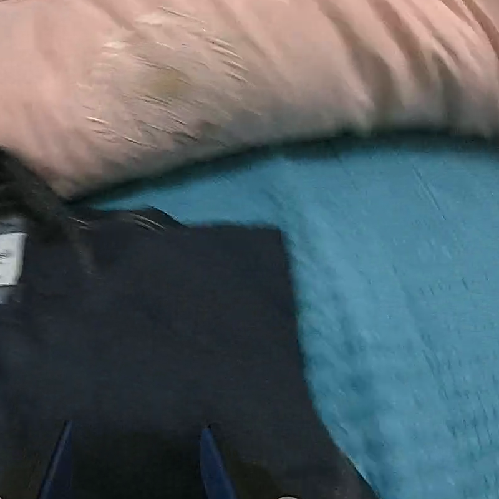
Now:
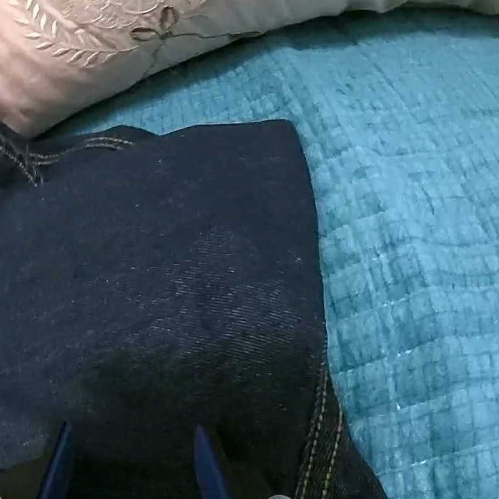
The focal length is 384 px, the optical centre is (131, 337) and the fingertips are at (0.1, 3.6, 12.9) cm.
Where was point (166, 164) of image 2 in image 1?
[188, 251]
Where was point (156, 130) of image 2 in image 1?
[179, 217]
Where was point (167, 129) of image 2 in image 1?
[187, 217]
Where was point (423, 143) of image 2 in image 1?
[375, 249]
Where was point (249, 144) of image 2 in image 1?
[251, 243]
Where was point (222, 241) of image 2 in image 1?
[228, 313]
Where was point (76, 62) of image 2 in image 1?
[124, 149]
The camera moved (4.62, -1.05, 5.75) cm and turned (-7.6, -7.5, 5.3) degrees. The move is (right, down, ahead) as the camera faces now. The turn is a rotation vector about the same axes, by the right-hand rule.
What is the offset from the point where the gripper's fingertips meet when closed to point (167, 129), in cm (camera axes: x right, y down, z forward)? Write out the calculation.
In image 1: (187, 217)
Lens distortion: large, but it has little effect on this depth
Corrected for the turn = (187, 217) rotated by (7.6, 7.5, -5.3) degrees = (229, 146)
Disparity in x = 229 − 167 = 62 px
Pixels from centre = 229 − 131 = 98 px
Depth = (focal length × move right − pixels from centre × move ahead) / disparity = (384 × 4.62 − 98 × 5.75) / 62 = (1774.08 − 563.5) / 62 = 1210.58 / 62 = 19.5 cm
Right of the camera ≈ 2.0 cm
Down from the camera ≈ -11.8 cm
From the fingertips = (right, down, depth) − fingertips = (2.0, -11.8, 19.5) − (0.1, 3.6, 12.9) = (1.9, -15.4, 6.6) cm
Between the fingers? no
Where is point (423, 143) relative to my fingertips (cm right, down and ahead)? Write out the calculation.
In image 1: (375, 249)
Lens distortion: too large to triangulate
Estimated depth ≈ 11.7 cm
Right of the camera ≈ 13.0 cm
Down from the camera ≈ -8.6 cm
From the fingertips = (right, down, depth) − fingertips = (13.0, -8.6, 11.7) − (0.1, 3.6, 12.9) = (12.9, -12.2, -1.2) cm
Between the fingers? no
